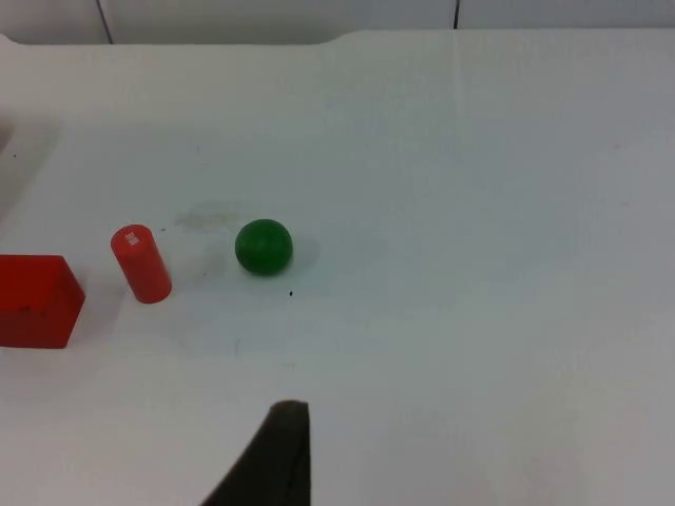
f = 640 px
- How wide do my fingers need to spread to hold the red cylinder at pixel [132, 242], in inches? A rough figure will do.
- 1 inch
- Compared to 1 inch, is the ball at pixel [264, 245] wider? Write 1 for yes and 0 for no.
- 1
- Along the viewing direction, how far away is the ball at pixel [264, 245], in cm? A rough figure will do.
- 48 centimeters
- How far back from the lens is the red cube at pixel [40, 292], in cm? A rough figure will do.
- 43 centimeters
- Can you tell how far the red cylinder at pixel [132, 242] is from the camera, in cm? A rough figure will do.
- 45 centimeters
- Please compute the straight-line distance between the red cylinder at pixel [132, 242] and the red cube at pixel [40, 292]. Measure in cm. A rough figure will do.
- 7 centimeters
